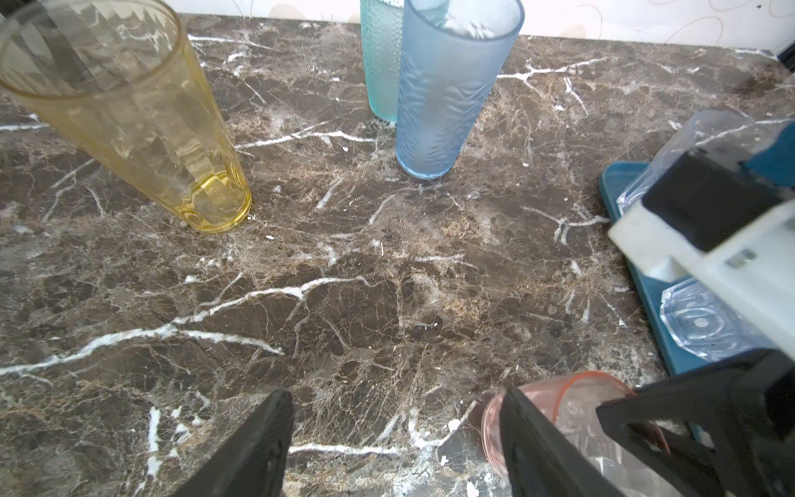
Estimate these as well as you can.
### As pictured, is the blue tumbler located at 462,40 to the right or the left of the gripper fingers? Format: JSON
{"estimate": "right"}

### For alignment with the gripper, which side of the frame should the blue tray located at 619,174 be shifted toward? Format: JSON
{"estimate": "left"}

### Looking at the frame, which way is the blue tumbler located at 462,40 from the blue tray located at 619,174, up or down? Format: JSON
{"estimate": "up"}

